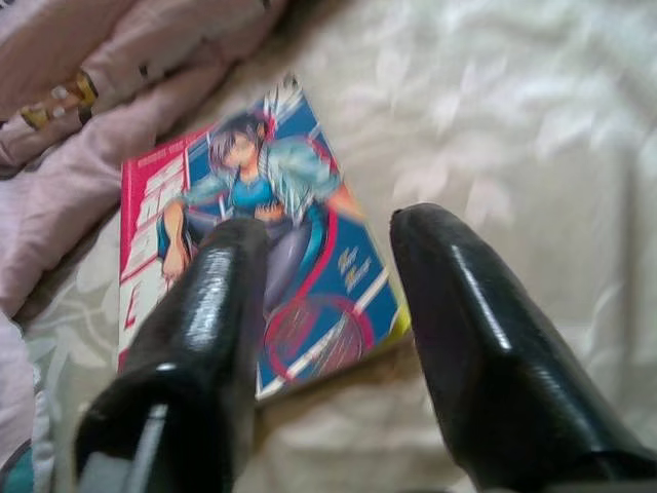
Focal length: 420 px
Compute the depth of the spot at (x=42, y=362) in camera coordinates. Report lengths in metres. Just the number.
Answer:
0.224
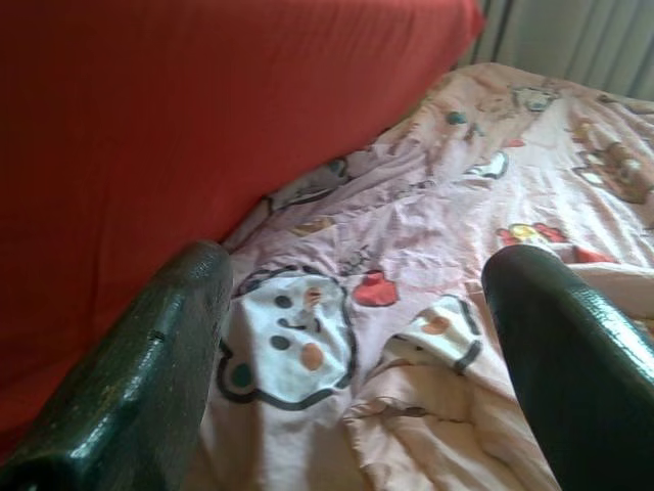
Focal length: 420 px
Compute the depth of the spot at (x=511, y=25) in camera coordinates. Report lengths in metres. Just the number.
Answer:
1.306
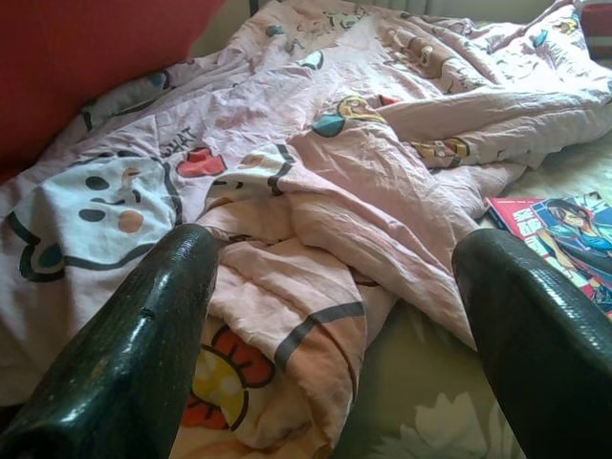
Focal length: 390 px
Compute the depth of the spot at (x=374, y=420) in camera coordinates. Report lengths in metres. Just the number.
Answer:
0.302
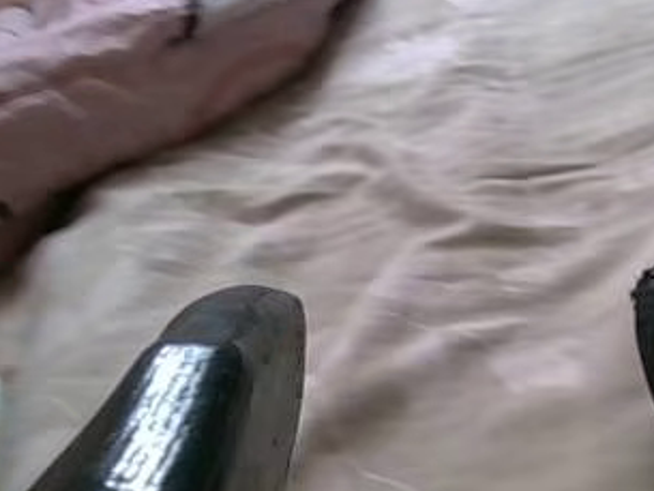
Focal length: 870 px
Compute the depth of the spot at (x=200, y=153) in camera coordinates. Report lengths in metres. Just the number.
Answer:
0.529
